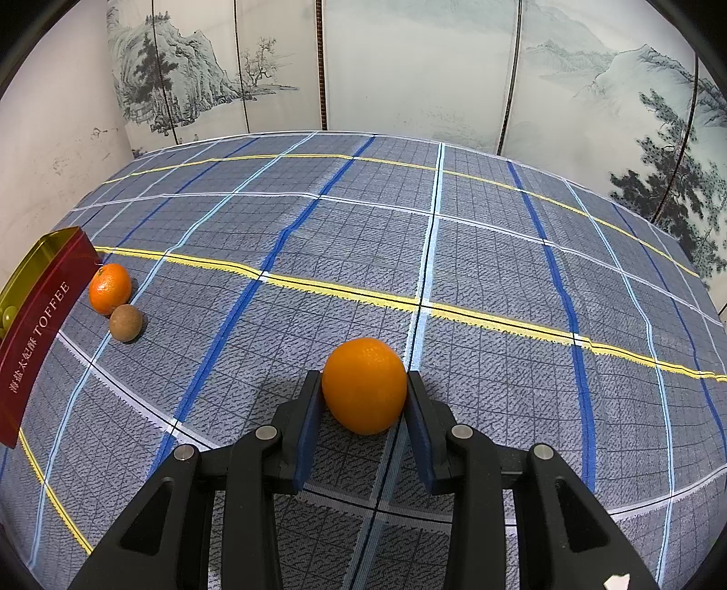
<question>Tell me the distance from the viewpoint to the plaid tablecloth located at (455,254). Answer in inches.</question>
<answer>Roughly 7.4 inches</answer>
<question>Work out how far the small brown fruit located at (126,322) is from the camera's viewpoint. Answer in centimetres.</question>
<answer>Roughly 12.9 centimetres</answer>
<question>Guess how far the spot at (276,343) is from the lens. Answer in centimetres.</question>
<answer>Roughly 14.2 centimetres</answer>
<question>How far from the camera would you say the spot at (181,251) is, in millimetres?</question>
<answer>Roughly 196 millimetres</answer>
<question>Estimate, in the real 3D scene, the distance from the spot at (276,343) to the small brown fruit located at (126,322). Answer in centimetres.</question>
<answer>Roughly 10.3 centimetres</answer>
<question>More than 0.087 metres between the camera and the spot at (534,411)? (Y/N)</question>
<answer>Y</answer>
